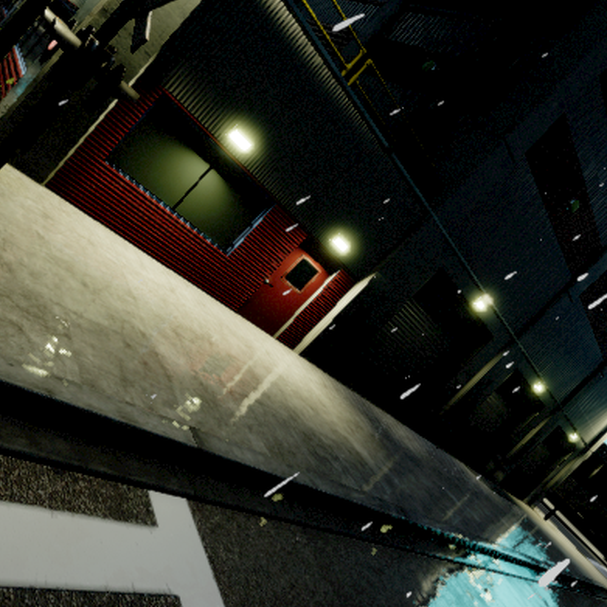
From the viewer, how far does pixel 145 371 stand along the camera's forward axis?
546 centimetres

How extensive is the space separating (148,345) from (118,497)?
2.39m

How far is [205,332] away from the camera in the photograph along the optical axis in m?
8.28

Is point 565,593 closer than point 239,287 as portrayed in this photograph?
No

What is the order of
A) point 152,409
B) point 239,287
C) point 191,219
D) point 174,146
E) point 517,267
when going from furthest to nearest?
point 517,267
point 239,287
point 191,219
point 174,146
point 152,409

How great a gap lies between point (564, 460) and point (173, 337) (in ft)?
94.3

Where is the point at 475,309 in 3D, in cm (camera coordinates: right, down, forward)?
(557, 20, 1592)

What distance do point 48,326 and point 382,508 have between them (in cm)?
567

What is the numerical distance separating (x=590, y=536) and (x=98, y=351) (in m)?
68.7

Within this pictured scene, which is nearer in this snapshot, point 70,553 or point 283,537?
point 70,553

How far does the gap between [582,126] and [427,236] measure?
5582 millimetres

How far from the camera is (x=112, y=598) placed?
3.19 m

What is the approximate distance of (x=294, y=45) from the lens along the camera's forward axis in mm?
8809

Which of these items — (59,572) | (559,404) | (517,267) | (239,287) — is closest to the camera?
(59,572)

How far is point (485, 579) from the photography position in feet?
33.5

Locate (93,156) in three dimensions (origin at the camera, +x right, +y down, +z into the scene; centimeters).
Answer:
(-345, -243, 826)

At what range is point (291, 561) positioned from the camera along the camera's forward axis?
16.9 ft

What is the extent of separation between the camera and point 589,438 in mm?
28502

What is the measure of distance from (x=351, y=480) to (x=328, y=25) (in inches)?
747

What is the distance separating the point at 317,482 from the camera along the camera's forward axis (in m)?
6.62

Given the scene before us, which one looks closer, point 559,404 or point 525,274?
point 525,274

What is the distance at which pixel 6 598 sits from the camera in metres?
2.70

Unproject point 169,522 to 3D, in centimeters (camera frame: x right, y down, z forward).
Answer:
(-112, 185, 421)
